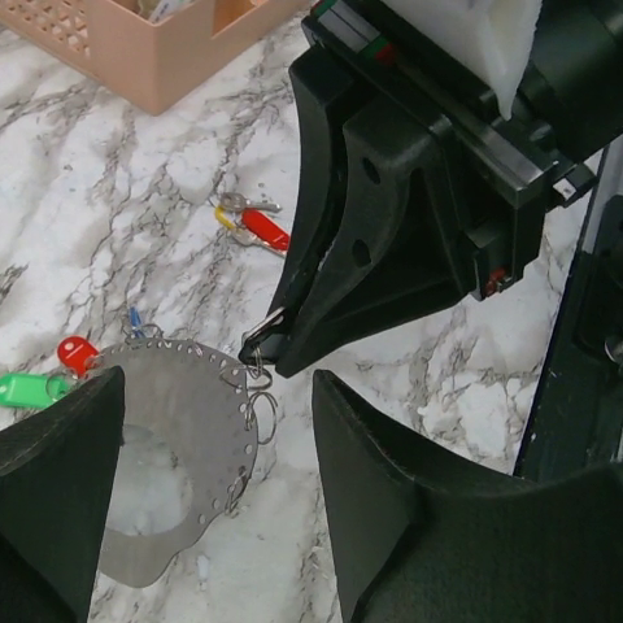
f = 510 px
Input: Along the approach direction, how far must the gripper still advance to reach the red key near [75, 353]?
Output: About 0.12 m.
Input: With 0.18 m more along my pointing direction, would I still be short of the green key near [16, 390]?
Output: Nope.
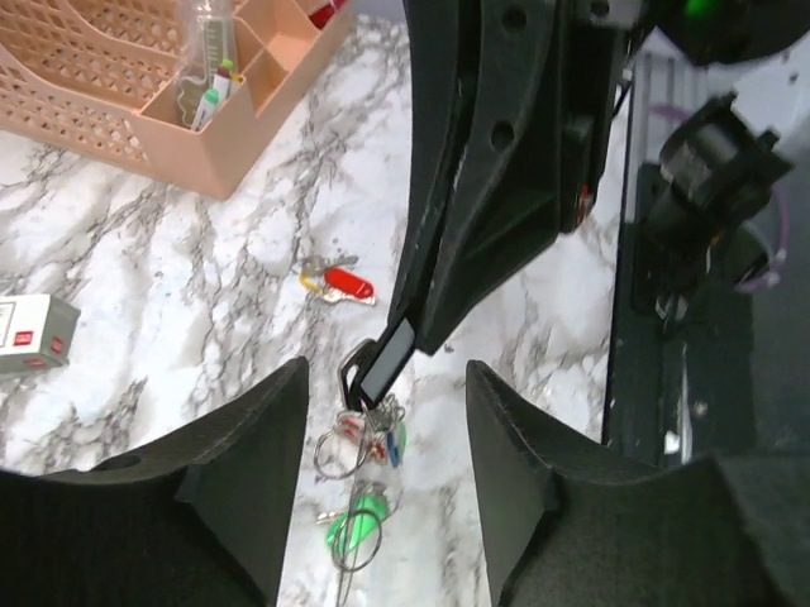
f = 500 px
Input: Along the approach direction, how far must the gripper still advance to reach the red key near [338, 278]?
Output: About 0.24 m.
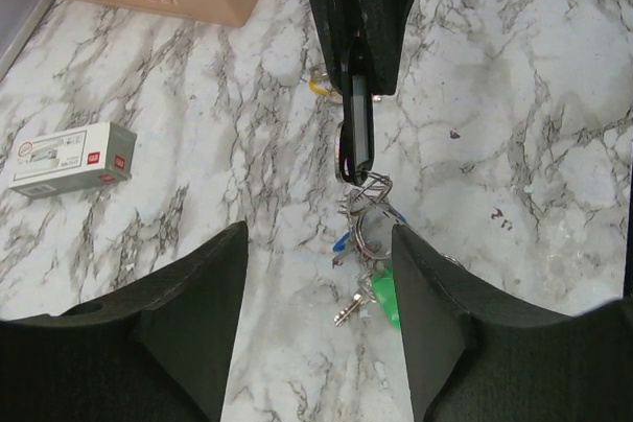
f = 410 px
Input: Along the approach direction, how far must the gripper still advance to reach the white rectangular cardboard box near [91, 156]?
Output: About 0.19 m.
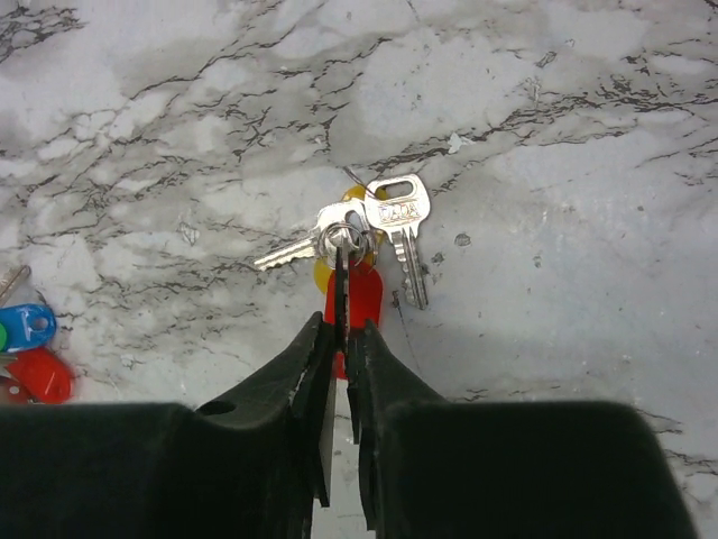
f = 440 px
Input: Along the approach direction, how far must the gripper still advance to reach the red key near [365, 280]?
Output: About 0.03 m.
